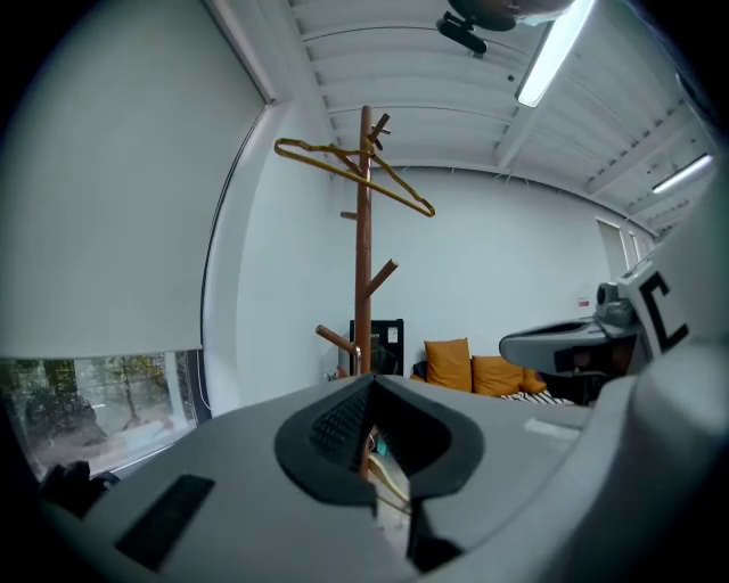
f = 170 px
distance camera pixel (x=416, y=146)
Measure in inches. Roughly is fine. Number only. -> 62
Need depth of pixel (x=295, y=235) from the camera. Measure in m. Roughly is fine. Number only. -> 1.08
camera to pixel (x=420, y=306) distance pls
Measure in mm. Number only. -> 1553
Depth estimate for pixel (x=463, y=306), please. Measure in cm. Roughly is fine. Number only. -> 150
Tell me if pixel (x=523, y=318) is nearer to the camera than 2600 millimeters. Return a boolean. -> True
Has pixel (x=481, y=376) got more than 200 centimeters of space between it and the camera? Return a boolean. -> False
